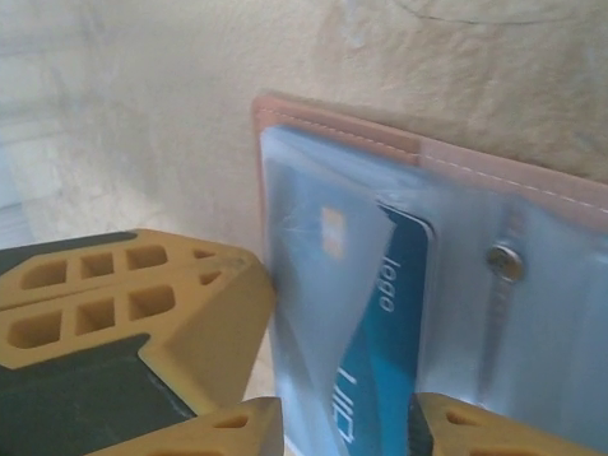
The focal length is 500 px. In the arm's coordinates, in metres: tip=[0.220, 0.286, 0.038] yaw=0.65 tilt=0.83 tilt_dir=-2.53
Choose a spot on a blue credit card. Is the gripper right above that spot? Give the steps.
Blue credit card: pixel (380, 342)
Spot straight below the gripper: (414, 373)
Gap right in the picture ≈ -0.010 m
Gap up in the picture ≈ 0.004 m
Picture right, in the arm's axes = (cos(yaw), sin(yaw)) = (cos(0.65), sin(0.65)) = (0.796, 0.605)
Picture up, in the arm's axes = (-sin(yaw), cos(yaw)) = (-0.605, 0.796)
Move = gap right · picture right + gap up · picture up = -0.010 · (0.796, 0.605) + 0.004 · (-0.605, 0.796) = (-0.010, -0.003) m
Goal = tip + move = (0.220, 0.286) + (-0.010, -0.003) = (0.210, 0.283) m
Length of the move = √((-0.010)² + (-0.003)²) = 0.010 m
Lined up (within 0.02 m)? 0.010 < 0.02, so yes
